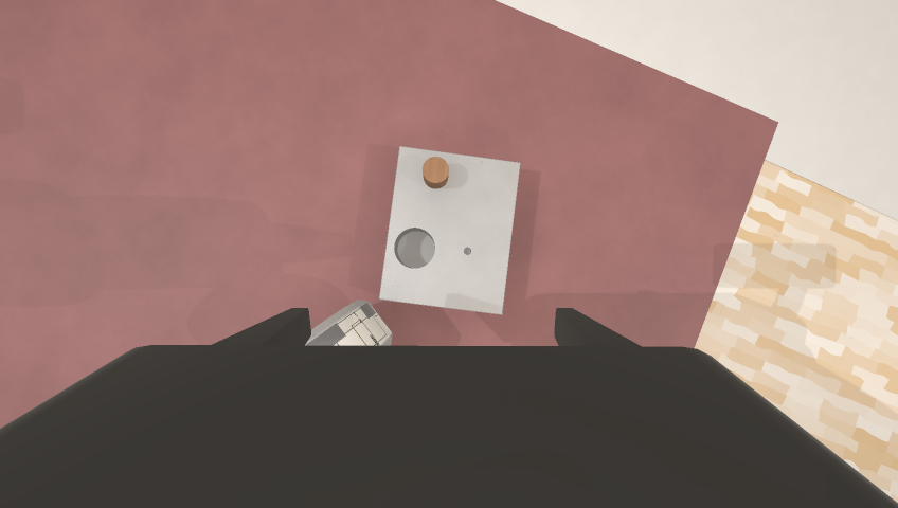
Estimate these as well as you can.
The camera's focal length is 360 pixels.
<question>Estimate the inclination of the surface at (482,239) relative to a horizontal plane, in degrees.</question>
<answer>0</answer>
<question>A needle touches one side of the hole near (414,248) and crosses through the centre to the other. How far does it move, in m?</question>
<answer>0.03</answer>
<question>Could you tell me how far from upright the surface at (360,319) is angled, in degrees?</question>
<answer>26</answer>
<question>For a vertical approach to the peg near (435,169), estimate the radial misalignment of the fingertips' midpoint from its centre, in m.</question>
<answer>0.09</answer>
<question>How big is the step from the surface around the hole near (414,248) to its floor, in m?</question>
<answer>0.02</answer>
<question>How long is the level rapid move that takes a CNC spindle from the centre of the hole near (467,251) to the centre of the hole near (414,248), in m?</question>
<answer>0.04</answer>
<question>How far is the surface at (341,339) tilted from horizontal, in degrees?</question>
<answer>38</answer>
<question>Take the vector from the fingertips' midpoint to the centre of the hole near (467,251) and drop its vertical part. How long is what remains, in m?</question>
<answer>0.04</answer>
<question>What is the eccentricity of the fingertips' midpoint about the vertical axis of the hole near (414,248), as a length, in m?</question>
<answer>0.04</answer>
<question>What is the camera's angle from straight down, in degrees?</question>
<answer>3</answer>
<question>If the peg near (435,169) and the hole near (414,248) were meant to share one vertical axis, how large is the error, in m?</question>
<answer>0.05</answer>
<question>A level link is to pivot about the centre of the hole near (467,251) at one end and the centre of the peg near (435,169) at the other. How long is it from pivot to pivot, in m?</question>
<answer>0.06</answer>
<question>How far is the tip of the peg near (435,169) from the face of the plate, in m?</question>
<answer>0.02</answer>
